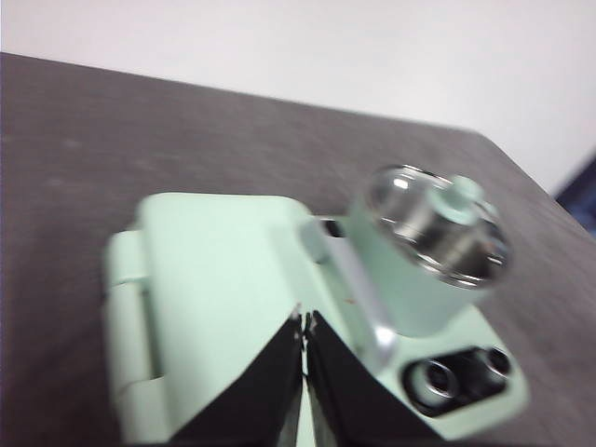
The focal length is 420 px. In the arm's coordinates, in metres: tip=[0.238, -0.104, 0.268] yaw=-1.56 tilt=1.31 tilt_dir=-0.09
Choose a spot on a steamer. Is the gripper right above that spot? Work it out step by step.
Steamer: pixel (424, 256)
Going straight down, the gripper lands: below the picture
Error right in the picture ≈ 0.138 m
Error up in the picture ≈ 0.188 m
Picture right, in the arm's axes = (cos(yaw), sin(yaw)) = (cos(-1.56), sin(-1.56)) = (0.011, -1.000)
Picture up, in the arm's axes = (-sin(yaw), cos(yaw)) = (1.000, 0.011)
Move = error right × picture right + error up × picture up = 0.138 × (0.011, -1.000) + 0.188 × (1.000, 0.011) = (0.190, -0.136) m
Goal = tip + move = (0.238, -0.104) + (0.190, -0.136) = (0.428, -0.240) m
Length of the move = √(0.190² + (-0.136)²) = 0.234 m
Lined up (within 0.02 m)? 0.234 ≥ 0.02, so no
